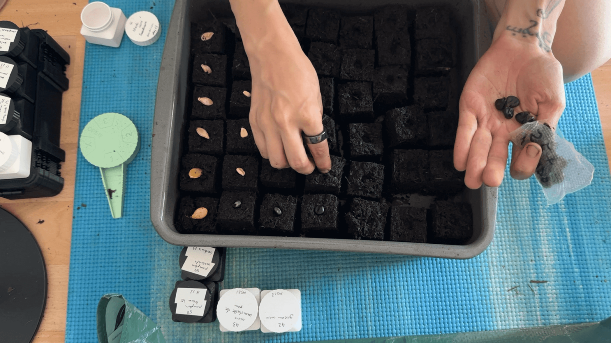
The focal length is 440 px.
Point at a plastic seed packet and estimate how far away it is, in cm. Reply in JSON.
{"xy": [555, 161], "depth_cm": 44.0}
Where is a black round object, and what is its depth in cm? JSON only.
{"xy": [193, 274], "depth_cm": 54.0}
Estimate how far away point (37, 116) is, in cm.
57.9
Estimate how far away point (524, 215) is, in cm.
58.5
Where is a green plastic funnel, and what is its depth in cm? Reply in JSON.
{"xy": [111, 153], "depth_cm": 58.8}
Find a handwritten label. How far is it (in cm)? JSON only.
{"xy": [279, 311], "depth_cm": 53.2}
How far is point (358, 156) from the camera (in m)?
0.539
